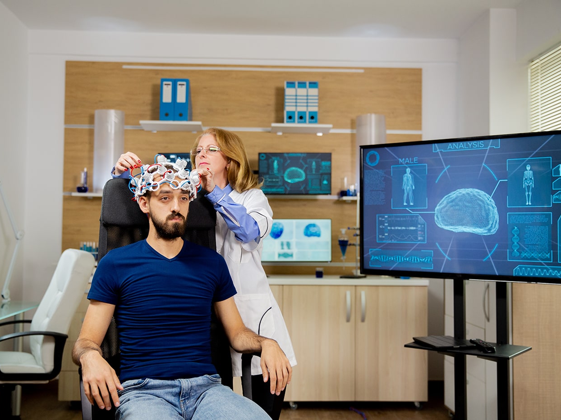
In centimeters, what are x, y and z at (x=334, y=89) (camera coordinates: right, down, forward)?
(45, -100, 393)

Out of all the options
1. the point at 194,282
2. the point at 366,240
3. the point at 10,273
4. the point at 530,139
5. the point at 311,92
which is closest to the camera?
the point at 194,282

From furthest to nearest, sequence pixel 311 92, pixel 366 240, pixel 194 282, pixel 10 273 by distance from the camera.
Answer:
1. pixel 311 92
2. pixel 10 273
3. pixel 366 240
4. pixel 194 282

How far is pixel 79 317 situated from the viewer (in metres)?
3.25

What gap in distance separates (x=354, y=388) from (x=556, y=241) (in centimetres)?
188

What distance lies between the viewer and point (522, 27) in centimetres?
341

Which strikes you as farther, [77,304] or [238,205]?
[77,304]

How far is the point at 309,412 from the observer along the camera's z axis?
129 inches

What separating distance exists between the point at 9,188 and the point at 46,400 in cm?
160

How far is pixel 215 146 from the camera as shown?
1928mm

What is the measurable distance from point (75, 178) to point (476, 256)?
122 inches

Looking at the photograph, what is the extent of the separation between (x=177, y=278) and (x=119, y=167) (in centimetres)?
47

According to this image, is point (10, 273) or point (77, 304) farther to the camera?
point (10, 273)

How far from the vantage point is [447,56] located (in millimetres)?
4001

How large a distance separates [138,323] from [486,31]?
10.8ft

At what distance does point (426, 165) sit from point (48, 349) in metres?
2.12

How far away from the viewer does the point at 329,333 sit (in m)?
3.34

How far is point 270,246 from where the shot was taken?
12.1ft

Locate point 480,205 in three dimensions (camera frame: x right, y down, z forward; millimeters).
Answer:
(889, -20, 2113)

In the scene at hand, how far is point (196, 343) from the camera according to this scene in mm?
1628

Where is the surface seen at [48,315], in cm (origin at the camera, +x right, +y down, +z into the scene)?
(-126, 57, 255)

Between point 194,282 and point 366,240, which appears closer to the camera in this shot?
point 194,282

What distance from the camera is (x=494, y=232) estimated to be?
2.08m
